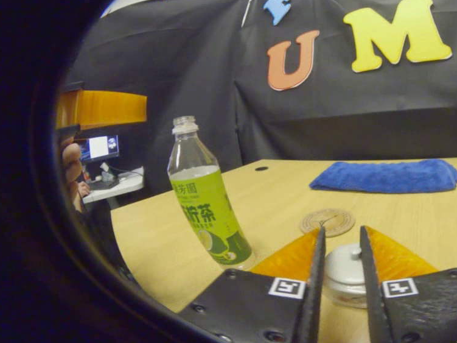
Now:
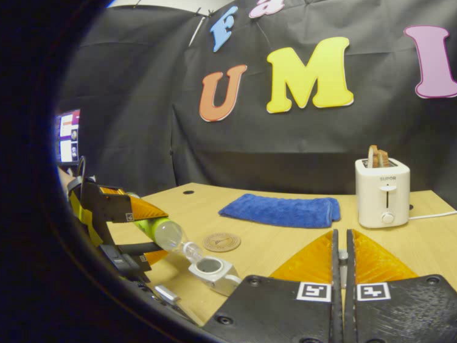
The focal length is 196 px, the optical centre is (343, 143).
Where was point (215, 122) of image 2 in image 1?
[289, 89]
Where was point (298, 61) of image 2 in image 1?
[381, 19]
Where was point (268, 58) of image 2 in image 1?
[345, 19]
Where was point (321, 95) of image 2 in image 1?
[415, 49]
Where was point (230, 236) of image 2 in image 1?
[338, 212]
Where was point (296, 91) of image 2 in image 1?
[385, 47]
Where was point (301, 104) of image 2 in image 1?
[393, 60]
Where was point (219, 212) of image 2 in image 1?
[311, 185]
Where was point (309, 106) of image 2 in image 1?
[403, 62]
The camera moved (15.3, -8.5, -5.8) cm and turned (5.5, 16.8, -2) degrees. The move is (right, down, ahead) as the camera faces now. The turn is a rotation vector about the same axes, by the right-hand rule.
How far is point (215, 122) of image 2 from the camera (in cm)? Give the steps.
Same point in image 1: (289, 89)
Lens distortion: too large to triangulate
Estimated depth ≈ 76.4 cm
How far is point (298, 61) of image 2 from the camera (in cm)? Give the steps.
Same point in image 1: (381, 19)
Lens distortion: too large to triangulate
Estimated depth ≈ 69.2 cm
